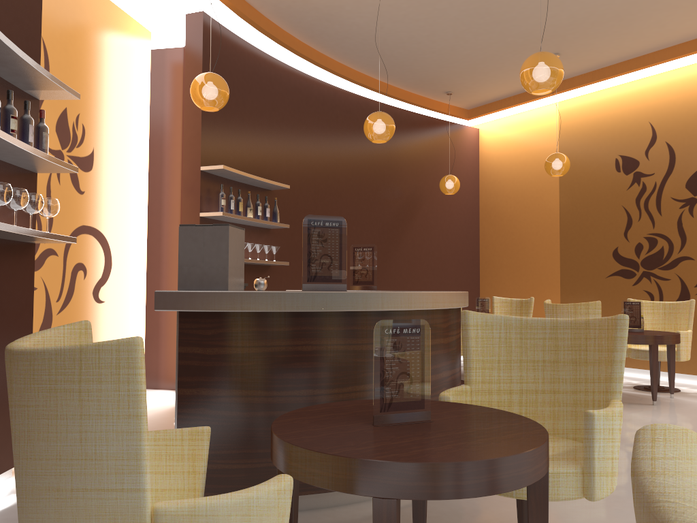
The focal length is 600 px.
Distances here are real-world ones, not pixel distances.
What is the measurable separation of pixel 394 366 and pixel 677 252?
6.75m

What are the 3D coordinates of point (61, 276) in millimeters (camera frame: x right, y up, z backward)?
(-2367, -121, -4981)

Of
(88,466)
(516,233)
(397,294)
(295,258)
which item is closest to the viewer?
(88,466)

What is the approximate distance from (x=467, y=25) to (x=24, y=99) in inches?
187

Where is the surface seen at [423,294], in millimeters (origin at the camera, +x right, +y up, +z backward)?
(419, -184, -3362)

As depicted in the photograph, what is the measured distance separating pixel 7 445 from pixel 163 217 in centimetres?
369

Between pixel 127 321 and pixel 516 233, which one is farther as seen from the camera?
pixel 516 233

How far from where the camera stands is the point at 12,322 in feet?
11.1

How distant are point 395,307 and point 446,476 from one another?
1.72 meters

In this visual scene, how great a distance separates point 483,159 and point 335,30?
4.11 m

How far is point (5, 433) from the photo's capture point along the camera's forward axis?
10.9 feet

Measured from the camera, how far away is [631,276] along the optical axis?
7907mm

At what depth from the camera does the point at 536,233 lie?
359 inches

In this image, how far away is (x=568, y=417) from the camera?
8.75ft

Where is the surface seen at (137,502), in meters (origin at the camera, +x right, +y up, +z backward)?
(-0.42, -0.48, -1.20)

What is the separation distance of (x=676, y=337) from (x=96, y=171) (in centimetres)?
576

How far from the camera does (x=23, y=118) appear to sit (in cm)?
325

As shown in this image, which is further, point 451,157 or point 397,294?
point 451,157

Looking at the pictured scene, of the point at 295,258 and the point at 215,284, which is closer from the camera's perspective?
the point at 215,284

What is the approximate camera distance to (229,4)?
19.2 feet

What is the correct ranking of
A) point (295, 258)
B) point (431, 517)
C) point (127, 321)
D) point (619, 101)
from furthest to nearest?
1. point (619, 101)
2. point (295, 258)
3. point (127, 321)
4. point (431, 517)

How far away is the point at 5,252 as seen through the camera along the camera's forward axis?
3.31 meters

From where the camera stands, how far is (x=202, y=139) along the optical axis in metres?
5.82
